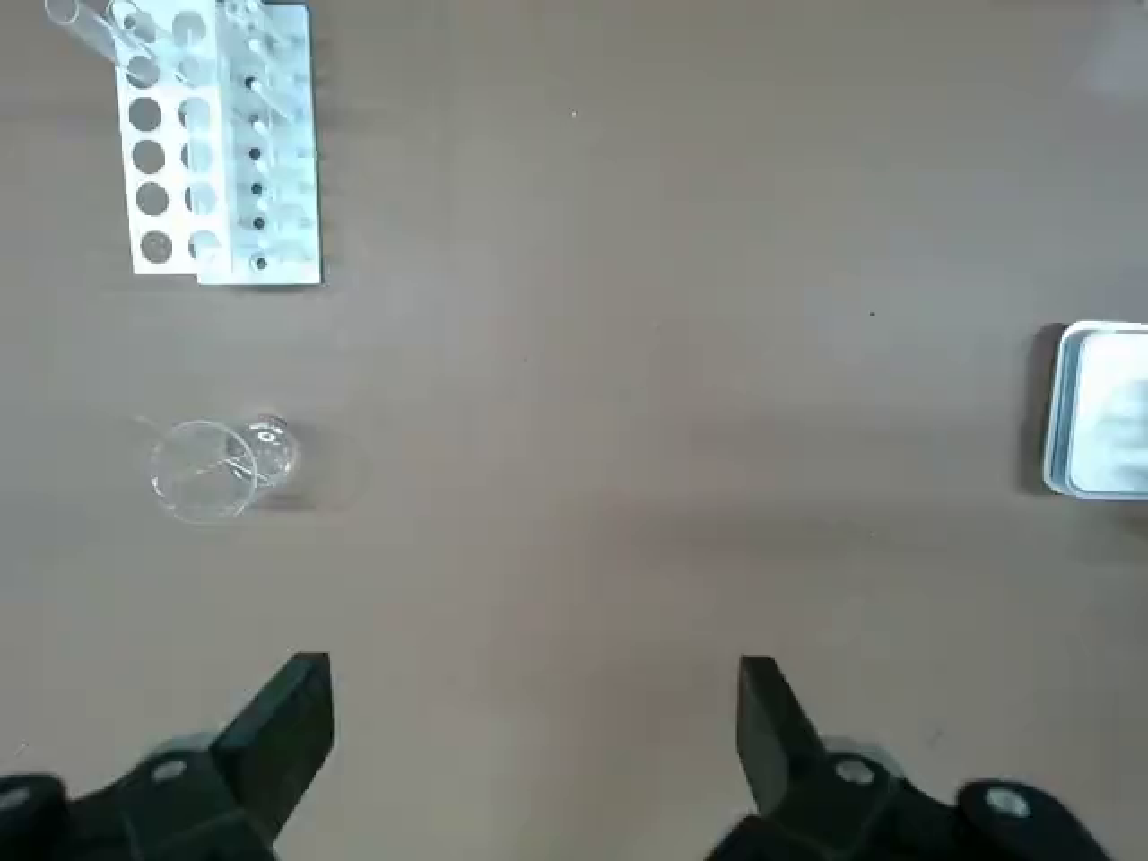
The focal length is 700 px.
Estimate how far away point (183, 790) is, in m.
0.092
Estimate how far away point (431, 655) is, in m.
0.625
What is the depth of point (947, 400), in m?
0.604
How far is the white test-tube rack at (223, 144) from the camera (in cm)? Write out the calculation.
True size ≈ 14.2 cm
Opposite edges: (123, 148), (316, 137)
Apparent size = sqrt((316 - 123)^2 + (148 - 137)^2) = 193 px
Distance = focal length * true size / apparent size = 700 * 14.2 / 193 = 51.5 cm
